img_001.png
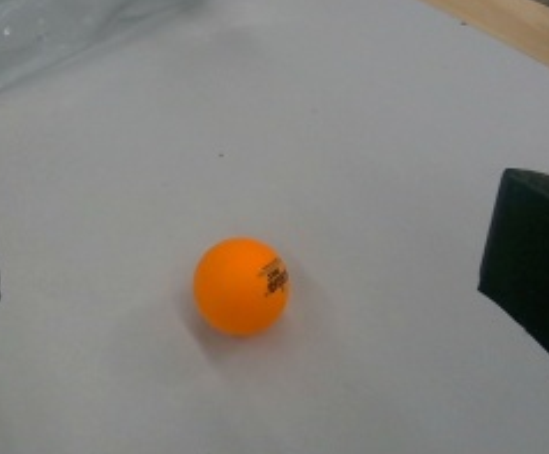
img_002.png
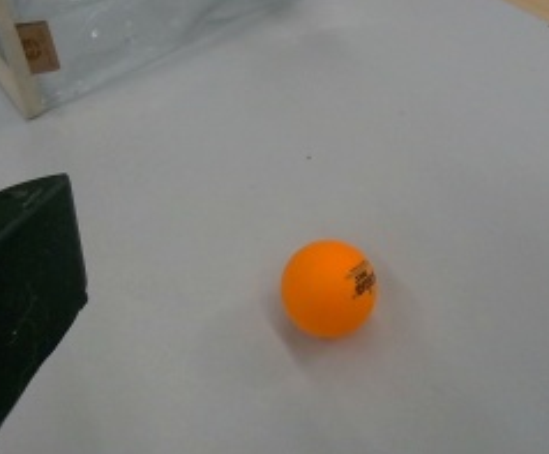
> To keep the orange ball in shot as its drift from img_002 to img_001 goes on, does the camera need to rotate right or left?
Left
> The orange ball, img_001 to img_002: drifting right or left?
Right
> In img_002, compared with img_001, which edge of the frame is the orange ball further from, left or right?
Left
